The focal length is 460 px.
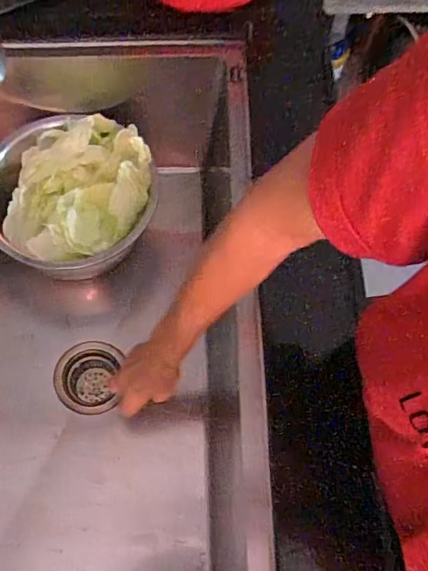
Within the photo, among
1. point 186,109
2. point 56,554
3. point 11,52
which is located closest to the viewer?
point 56,554

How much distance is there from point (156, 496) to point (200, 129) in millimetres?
545

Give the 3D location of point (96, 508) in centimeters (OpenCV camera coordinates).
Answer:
(-15.4, 29.2, 54.0)

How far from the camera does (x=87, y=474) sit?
22.29 inches

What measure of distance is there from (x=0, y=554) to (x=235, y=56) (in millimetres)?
705

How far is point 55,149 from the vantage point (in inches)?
25.80

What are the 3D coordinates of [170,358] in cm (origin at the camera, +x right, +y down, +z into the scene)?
(-5.2, 8.3, 49.7)

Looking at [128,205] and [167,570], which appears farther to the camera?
[128,205]

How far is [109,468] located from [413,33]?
137.3cm

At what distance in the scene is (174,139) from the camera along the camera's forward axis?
2.524 feet

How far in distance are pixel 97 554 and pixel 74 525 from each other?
0.048m

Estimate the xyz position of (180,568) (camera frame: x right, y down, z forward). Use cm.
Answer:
(-4.1, 34.8, 51.0)

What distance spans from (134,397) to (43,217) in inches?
12.09

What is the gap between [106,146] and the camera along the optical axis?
0.686 meters

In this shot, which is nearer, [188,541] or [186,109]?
[188,541]

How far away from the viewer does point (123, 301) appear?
78.5cm

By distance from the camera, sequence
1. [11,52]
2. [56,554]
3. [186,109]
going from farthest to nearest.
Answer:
1. [186,109]
2. [11,52]
3. [56,554]

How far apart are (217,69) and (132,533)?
0.618 m

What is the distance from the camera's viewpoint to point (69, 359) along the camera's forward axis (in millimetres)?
632

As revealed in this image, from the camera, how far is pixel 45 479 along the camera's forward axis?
1.818ft

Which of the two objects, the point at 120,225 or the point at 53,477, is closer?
the point at 53,477

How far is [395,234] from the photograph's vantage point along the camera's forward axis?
28.4cm

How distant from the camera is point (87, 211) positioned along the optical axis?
0.641m
